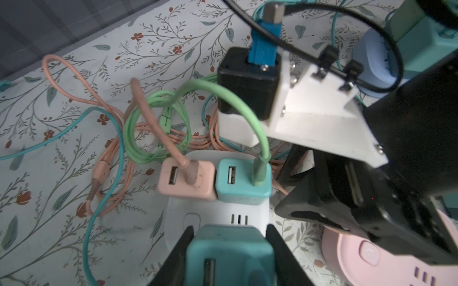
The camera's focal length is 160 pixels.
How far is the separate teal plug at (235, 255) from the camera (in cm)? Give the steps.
Physical span ≈ 3.8 cm
Edge pixels: (186, 255), (274, 255)
Apparent span = 274 − 186 = 88 px
Distance = focal length × physical span / apparent span = 160 × 3.8 / 88 = 6.9 cm
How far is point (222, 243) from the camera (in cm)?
7.2
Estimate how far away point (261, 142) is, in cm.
6.9
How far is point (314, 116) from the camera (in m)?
0.093
